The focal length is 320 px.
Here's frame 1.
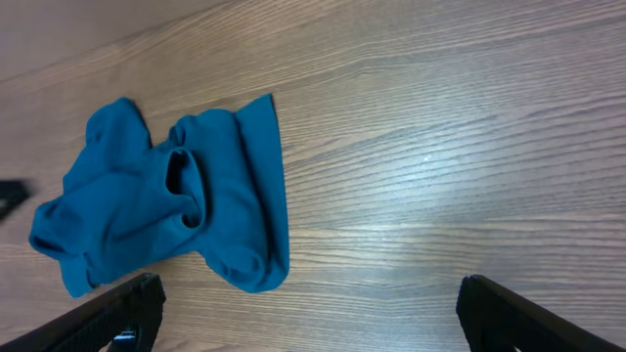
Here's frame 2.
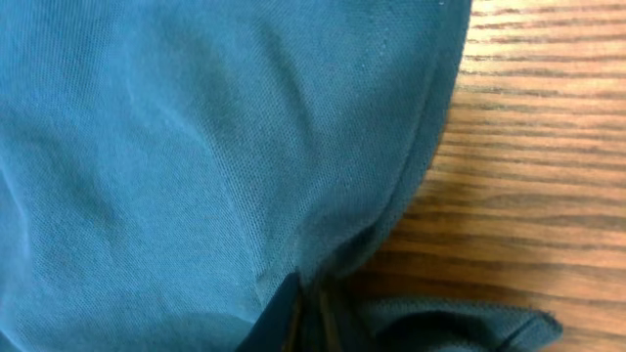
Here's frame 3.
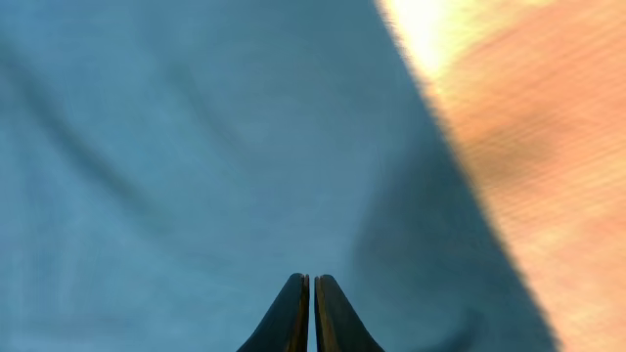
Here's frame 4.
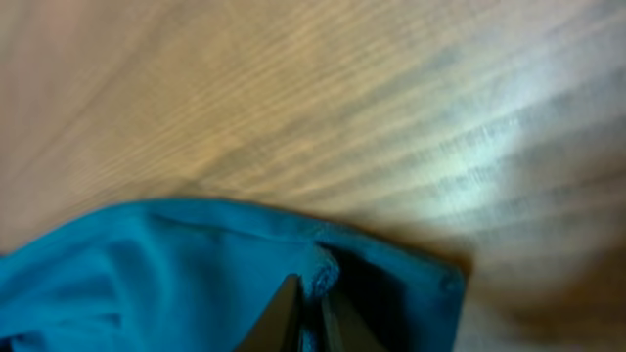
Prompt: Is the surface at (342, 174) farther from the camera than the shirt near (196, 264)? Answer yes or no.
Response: No.

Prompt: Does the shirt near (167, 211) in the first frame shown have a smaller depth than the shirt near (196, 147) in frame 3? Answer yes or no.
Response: No.

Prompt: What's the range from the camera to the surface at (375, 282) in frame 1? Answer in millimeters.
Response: Roughly 400mm.

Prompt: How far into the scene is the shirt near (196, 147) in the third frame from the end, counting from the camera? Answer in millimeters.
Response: Roughly 120mm.

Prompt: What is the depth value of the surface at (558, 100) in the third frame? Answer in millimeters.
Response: Roughly 137mm.

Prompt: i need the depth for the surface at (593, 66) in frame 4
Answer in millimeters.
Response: Roughly 80mm.

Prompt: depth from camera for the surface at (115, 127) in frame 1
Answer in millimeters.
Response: Roughly 550mm.

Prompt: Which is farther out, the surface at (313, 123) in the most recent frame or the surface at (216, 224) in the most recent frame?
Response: The surface at (216, 224) in the most recent frame.

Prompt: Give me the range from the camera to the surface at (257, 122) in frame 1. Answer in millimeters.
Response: Roughly 474mm.

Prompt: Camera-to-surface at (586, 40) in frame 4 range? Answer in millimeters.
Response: Roughly 80mm.

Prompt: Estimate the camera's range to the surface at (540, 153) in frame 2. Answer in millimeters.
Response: Roughly 97mm.

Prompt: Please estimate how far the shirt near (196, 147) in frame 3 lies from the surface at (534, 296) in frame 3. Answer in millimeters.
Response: Roughly 202mm.

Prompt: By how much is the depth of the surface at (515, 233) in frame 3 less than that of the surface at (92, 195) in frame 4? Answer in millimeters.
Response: 109mm.

